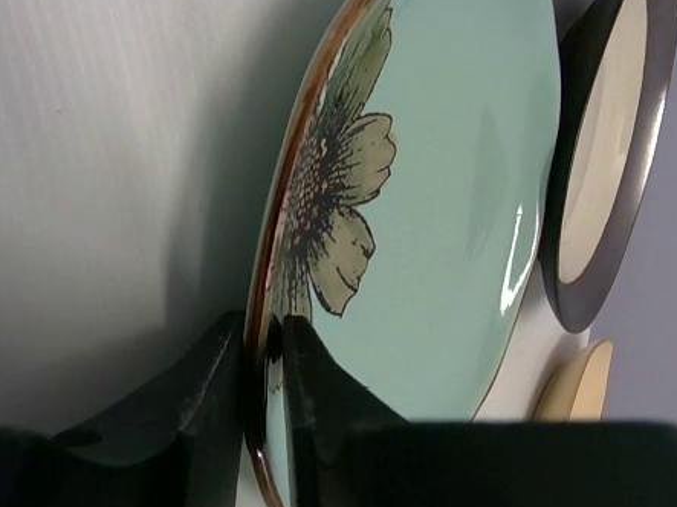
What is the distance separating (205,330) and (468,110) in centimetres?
12.4

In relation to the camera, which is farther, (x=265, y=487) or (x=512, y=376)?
(x=512, y=376)

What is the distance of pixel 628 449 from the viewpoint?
35mm

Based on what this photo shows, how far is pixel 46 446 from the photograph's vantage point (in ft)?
0.119

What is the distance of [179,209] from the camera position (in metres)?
0.123

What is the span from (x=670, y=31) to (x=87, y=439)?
423mm

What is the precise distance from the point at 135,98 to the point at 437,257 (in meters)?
0.139

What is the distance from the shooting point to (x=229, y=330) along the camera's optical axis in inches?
4.96

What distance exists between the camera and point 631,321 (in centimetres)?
61.6

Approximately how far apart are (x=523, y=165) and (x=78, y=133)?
0.196 m

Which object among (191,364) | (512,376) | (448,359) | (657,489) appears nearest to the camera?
(657,489)

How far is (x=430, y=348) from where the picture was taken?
0.767 ft

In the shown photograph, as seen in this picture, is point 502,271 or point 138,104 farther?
point 502,271

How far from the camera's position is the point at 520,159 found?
250mm

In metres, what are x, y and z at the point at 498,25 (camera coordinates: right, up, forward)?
(0.052, 0.074, 0.199)

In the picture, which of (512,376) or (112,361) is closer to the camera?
(112,361)

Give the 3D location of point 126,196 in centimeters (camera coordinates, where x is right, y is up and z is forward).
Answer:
(-4.0, 1.1, 11.1)

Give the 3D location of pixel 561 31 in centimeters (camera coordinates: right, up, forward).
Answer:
(11.2, 11.2, 31.1)

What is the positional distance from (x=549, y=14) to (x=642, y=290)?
1.498 ft

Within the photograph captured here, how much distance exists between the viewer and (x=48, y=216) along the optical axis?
0.098 metres

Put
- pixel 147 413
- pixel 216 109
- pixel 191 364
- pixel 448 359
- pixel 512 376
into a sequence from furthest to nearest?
pixel 512 376 > pixel 448 359 > pixel 216 109 > pixel 191 364 > pixel 147 413

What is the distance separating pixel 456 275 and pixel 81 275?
0.161 m

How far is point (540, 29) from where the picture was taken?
8.54 inches
